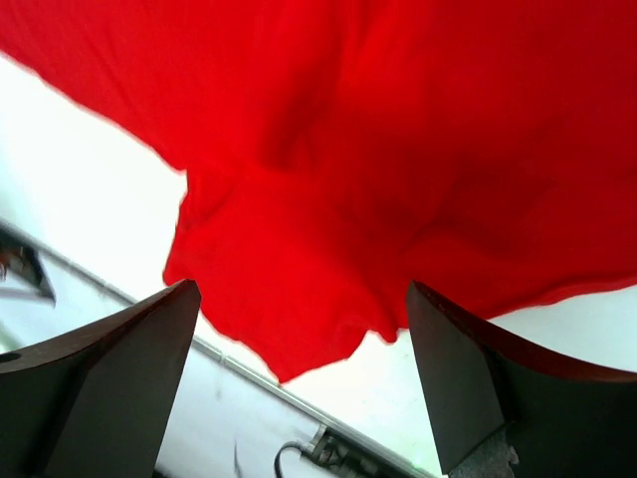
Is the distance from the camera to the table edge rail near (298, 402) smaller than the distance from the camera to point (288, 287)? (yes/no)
no

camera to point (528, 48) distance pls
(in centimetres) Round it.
Somewhere near 15 cm.

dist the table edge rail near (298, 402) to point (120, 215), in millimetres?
My estimate is 248 mm.

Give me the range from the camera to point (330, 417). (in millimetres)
That's 391 mm.

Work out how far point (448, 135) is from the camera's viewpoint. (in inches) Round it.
Roughly 7 in.

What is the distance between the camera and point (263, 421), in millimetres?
Maybe 460 mm.

